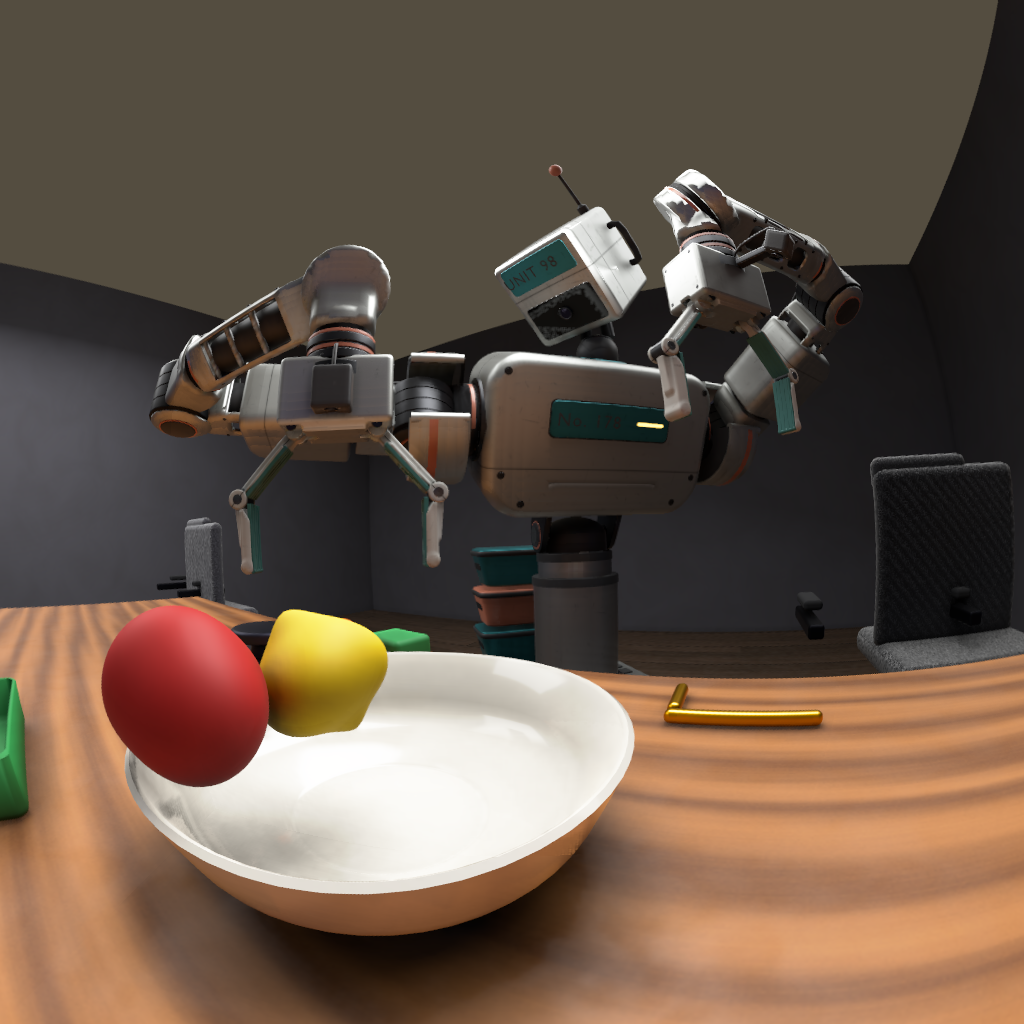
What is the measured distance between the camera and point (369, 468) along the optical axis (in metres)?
5.115

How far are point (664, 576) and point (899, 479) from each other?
2.728 m

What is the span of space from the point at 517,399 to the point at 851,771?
0.571 metres

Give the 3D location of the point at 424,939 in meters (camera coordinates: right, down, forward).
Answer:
(-0.024, 0.120, 0.079)

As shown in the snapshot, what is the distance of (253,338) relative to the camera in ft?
1.242

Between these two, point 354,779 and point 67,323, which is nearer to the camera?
point 354,779

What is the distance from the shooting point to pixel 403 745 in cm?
19.0

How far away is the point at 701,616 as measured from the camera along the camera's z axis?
3.241m

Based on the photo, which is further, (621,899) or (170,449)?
(170,449)

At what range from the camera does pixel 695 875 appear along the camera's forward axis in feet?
0.324

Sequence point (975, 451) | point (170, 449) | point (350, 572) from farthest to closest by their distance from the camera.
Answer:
point (350, 572)
point (170, 449)
point (975, 451)

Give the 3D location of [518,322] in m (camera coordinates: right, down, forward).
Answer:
(0.066, -1.912, 4.150)

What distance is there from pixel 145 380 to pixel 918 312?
655.8cm

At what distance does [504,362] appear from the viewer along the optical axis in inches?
23.32

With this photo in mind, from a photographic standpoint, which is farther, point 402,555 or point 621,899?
point 402,555

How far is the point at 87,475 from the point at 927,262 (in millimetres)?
6809

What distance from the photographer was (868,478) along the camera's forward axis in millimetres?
2592

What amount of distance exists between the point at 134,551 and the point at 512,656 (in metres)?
3.502

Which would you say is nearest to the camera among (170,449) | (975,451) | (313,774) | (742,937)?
(742,937)

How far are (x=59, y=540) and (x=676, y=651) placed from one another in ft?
15.276

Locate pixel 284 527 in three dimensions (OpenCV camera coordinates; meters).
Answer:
(-2.296, 0.156, 4.024)

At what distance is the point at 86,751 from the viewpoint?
130 millimetres

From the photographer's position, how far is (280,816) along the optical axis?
121mm
